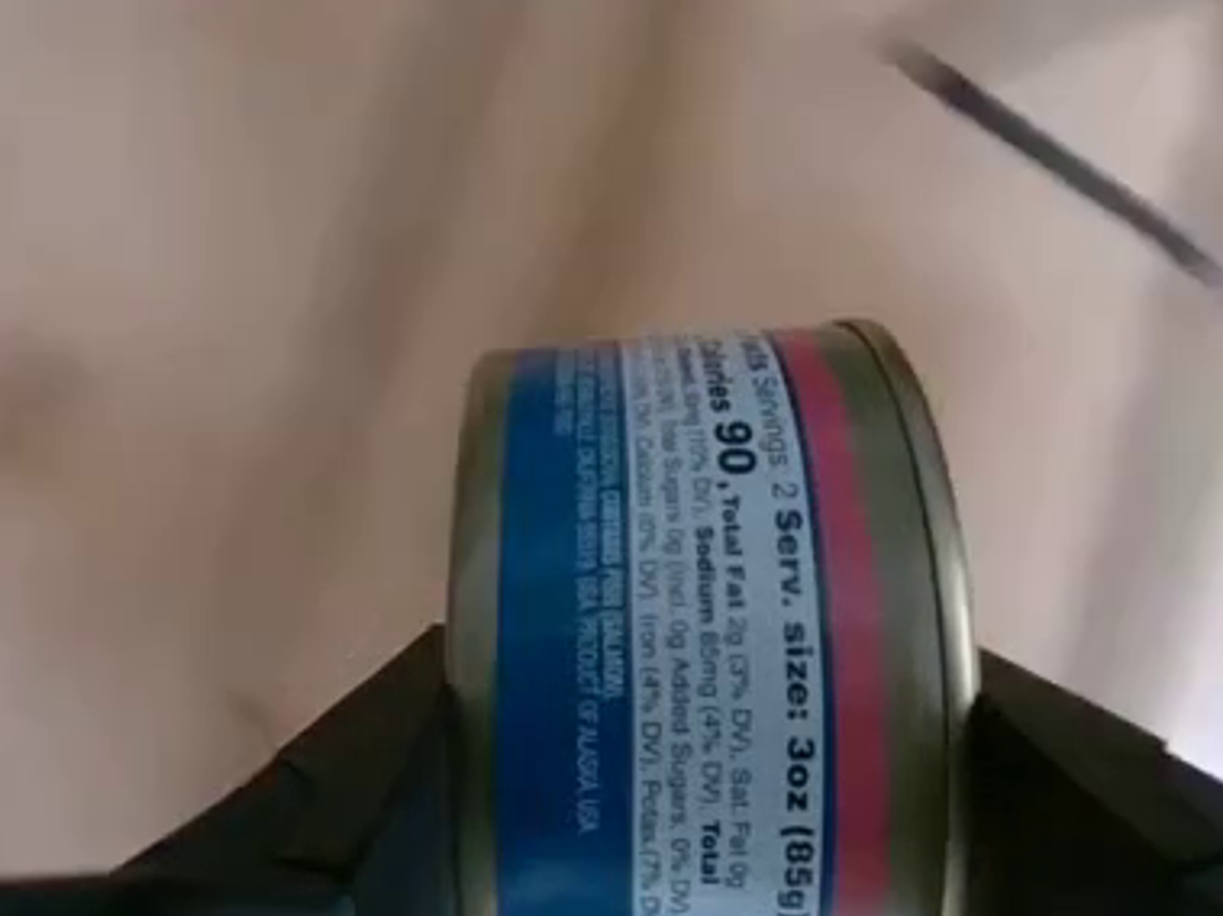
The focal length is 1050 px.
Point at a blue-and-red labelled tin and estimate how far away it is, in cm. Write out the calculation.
Pixel: (717, 685)
Endpoints: (456, 696), (972, 696)
Size in the image = 972 − 456 = 516 px
Physical size ≈ 4.2 cm
Distance = focal length × physical size ÷ size in the image = 1050 × 4.2 ÷ 516 = 8.5 cm
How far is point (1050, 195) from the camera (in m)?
0.428
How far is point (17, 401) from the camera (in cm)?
25.8
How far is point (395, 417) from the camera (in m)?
0.303
